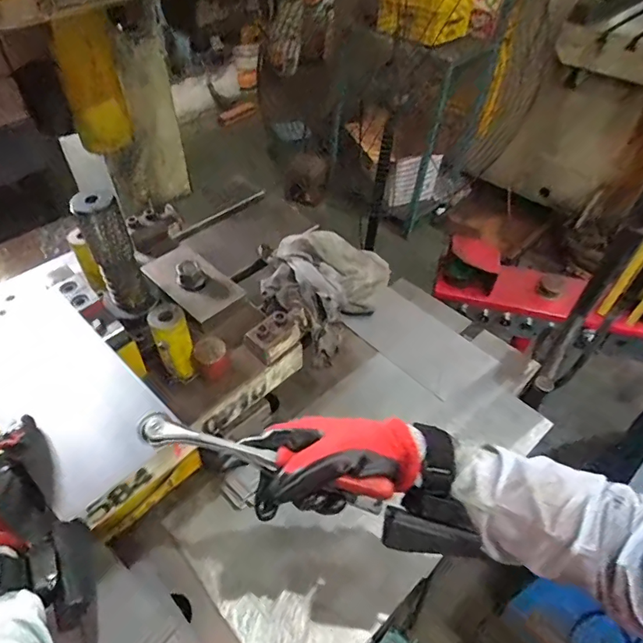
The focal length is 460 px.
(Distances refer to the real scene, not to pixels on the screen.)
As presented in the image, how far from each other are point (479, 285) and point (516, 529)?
36.07 inches

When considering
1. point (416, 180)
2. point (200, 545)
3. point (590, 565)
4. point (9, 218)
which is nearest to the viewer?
point (590, 565)

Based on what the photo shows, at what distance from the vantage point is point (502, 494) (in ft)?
1.214

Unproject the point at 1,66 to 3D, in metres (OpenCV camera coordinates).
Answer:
(-0.219, -0.175, 0.306)

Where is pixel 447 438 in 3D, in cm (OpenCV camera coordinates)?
(10.4, 9.7, 38.9)

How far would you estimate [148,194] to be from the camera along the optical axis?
100.3 centimetres

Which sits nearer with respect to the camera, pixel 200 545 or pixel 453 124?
pixel 200 545

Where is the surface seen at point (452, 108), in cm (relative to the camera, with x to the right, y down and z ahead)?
(71.5, -116.3, 256.5)

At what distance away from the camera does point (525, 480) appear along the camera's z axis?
14.64 inches

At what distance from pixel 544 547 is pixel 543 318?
3.174 ft

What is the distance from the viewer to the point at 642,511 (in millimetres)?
351

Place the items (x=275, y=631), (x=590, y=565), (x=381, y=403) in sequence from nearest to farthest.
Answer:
1. (x=590, y=565)
2. (x=275, y=631)
3. (x=381, y=403)

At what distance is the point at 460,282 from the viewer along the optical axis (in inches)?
48.29

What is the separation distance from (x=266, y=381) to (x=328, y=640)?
29.7 cm

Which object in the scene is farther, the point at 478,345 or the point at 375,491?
the point at 478,345

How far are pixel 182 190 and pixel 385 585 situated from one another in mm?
889

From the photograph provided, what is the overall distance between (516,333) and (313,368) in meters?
0.783

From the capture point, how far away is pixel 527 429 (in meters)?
0.689

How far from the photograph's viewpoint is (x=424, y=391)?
0.732m

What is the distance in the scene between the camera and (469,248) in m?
1.248

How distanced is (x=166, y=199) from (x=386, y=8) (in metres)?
1.980

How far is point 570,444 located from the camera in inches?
73.67

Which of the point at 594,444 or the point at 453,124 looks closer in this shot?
the point at 594,444
